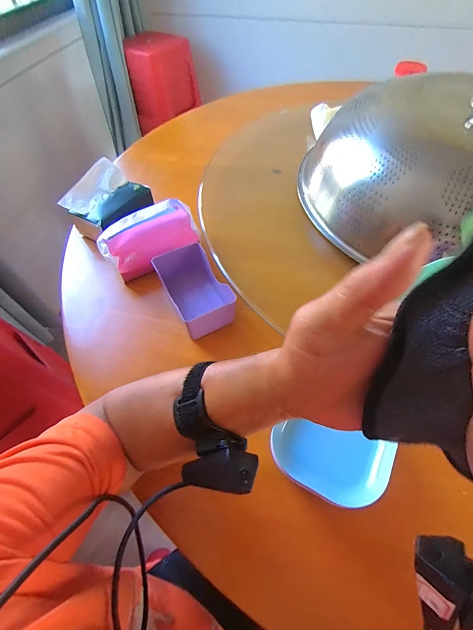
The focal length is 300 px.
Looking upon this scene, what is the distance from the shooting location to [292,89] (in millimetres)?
1043

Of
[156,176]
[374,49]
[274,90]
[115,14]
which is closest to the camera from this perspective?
[156,176]

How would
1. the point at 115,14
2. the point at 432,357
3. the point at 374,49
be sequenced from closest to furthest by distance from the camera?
1. the point at 432,357
2. the point at 115,14
3. the point at 374,49

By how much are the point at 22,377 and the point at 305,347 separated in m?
0.661

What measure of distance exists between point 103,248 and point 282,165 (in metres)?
0.494

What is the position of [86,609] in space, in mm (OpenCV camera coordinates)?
(-103, 203, 206)

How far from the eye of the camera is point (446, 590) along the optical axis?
0.668 feet

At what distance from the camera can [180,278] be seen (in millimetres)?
513

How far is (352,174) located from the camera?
0.549m

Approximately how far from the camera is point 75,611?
196 millimetres

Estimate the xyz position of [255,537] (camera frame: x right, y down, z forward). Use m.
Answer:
(0.023, 0.267, 0.358)

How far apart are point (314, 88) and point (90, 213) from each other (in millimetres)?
934

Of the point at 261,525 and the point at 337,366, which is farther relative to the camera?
the point at 261,525

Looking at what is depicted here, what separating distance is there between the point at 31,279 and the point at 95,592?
1245 mm

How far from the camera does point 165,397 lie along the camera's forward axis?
0.278 m

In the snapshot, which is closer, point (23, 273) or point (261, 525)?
point (261, 525)

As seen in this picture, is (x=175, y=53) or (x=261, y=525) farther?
(x=175, y=53)

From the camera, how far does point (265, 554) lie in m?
0.350

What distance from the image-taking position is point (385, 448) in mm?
340

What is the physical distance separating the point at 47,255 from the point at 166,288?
37.52 inches

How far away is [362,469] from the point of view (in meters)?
0.342

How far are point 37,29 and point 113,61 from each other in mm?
295

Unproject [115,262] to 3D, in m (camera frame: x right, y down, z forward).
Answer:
(-0.209, -0.091, 0.514)
